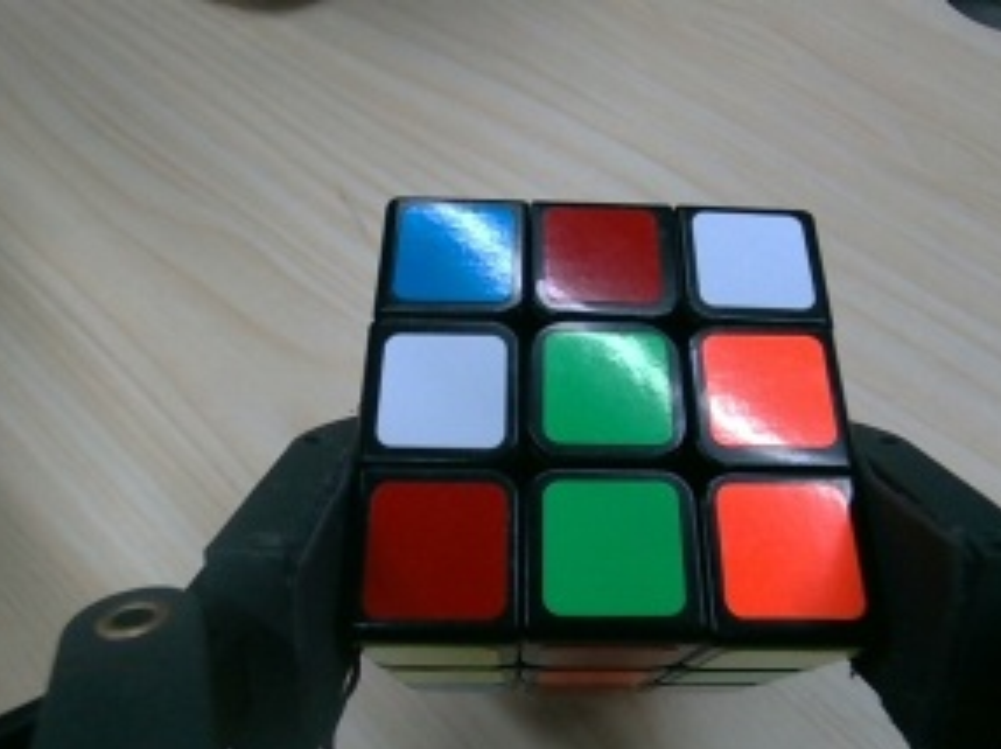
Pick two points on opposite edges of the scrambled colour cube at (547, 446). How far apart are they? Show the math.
Real size ≈ 4.8 cm
Edges: (362, 446), (848, 446)
Size in the image = 848 − 362 = 486 px
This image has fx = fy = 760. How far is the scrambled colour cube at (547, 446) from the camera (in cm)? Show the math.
Distance = focal length × real size ÷ size in the image = 760 × 4.8 ÷ 486 = 7.5 cm
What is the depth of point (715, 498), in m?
0.073
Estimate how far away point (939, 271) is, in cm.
20.3
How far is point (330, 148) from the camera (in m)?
0.223
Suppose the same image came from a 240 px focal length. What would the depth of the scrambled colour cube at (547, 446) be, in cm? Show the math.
Distance = focal length × real size ÷ size in the image = 240 × 4.8 ÷ 486 = 2.4 cm
